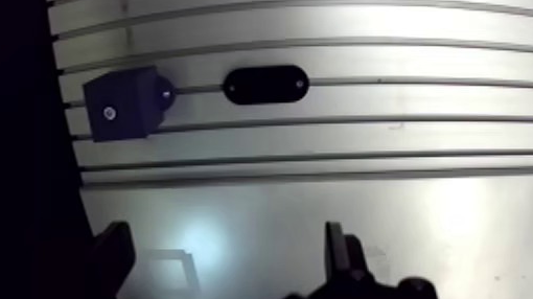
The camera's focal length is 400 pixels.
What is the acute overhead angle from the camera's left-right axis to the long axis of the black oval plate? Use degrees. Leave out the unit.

2

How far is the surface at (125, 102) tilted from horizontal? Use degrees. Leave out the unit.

1

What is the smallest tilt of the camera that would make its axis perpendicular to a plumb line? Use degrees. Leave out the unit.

71

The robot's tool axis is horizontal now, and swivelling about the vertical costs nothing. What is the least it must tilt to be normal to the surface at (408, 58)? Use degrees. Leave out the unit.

90

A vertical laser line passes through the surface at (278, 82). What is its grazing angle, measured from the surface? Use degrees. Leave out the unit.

82

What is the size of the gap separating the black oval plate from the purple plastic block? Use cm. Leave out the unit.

6.7

